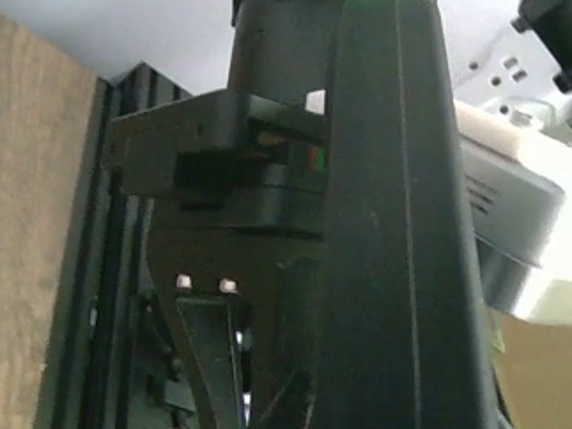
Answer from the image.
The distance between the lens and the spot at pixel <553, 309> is 12 cm.
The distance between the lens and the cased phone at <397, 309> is 6 cm.
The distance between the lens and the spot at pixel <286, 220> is 16 cm.
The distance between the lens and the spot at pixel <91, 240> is 55 cm.
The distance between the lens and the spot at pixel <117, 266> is 54 cm.
